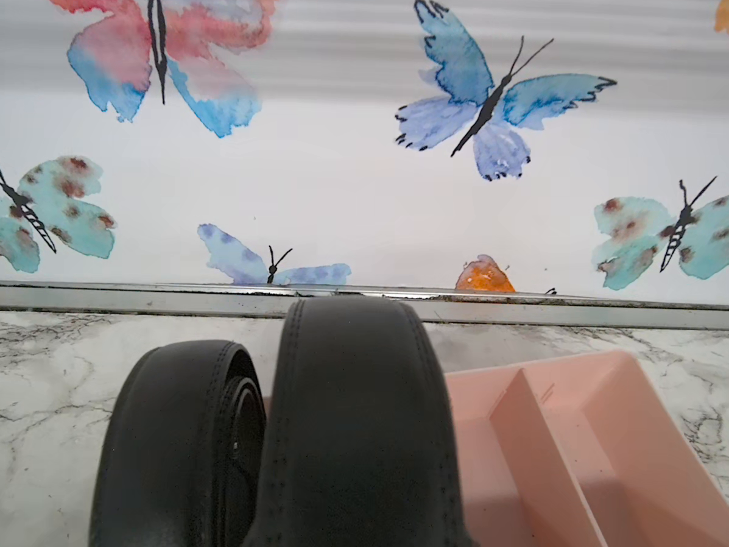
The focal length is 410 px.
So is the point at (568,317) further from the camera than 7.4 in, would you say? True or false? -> true
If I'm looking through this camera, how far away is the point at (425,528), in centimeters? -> 6.2
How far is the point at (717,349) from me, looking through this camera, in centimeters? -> 37.6
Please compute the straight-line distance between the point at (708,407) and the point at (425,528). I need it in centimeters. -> 38.2
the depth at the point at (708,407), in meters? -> 0.334
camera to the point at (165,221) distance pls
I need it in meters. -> 0.339
